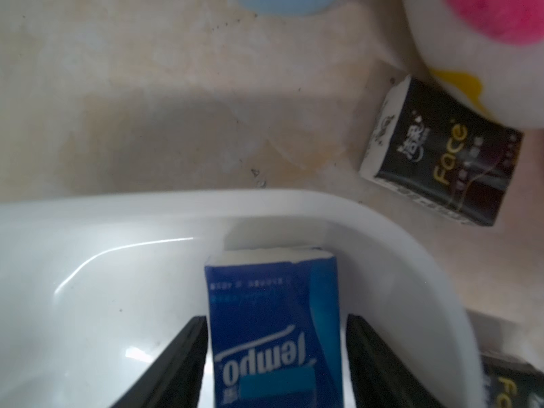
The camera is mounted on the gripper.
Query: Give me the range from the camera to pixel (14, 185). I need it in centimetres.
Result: Approx. 10.0 cm
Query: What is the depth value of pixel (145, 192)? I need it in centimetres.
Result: Approx. 10.6 cm
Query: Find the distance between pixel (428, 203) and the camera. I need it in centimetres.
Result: Approx. 11.3 cm
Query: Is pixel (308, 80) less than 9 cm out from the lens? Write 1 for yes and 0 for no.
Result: 0
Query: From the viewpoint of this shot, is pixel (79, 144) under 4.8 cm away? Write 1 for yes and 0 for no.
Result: 0
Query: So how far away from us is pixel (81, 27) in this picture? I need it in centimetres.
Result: Approx. 10.3 cm
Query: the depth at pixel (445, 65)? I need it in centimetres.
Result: Approx. 9.2 cm
